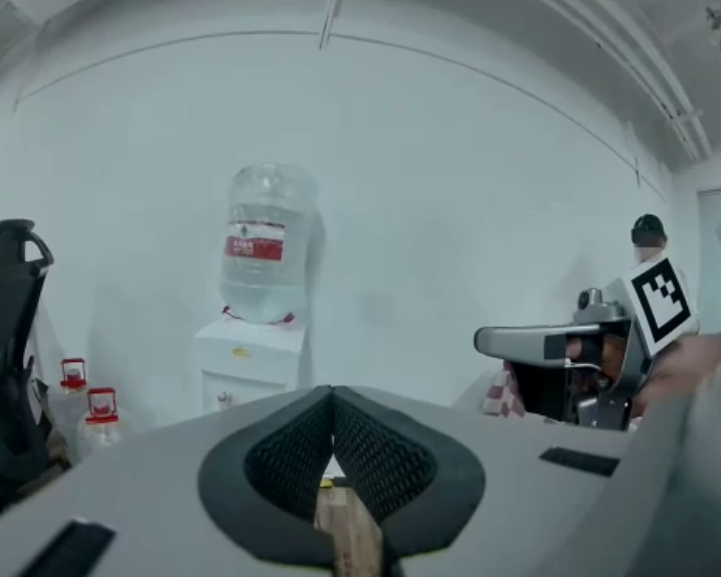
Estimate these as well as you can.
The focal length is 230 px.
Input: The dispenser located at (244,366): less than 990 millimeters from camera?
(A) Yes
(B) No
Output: (A) Yes
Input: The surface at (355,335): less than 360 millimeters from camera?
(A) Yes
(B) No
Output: (B) No
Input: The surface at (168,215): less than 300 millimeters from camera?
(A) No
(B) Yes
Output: (A) No
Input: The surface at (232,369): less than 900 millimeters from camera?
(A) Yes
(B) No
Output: (A) Yes
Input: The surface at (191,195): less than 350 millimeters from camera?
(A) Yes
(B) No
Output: (B) No
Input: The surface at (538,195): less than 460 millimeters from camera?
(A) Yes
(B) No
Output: (B) No
